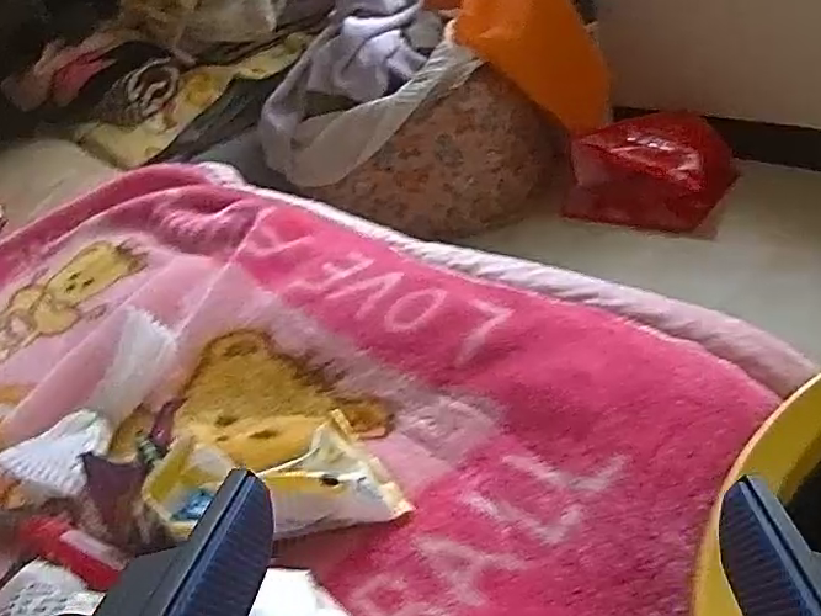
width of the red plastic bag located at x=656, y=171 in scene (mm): 348
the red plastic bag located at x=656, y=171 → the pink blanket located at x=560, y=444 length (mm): 1197
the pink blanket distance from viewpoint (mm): 325
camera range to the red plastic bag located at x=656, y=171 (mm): 1447
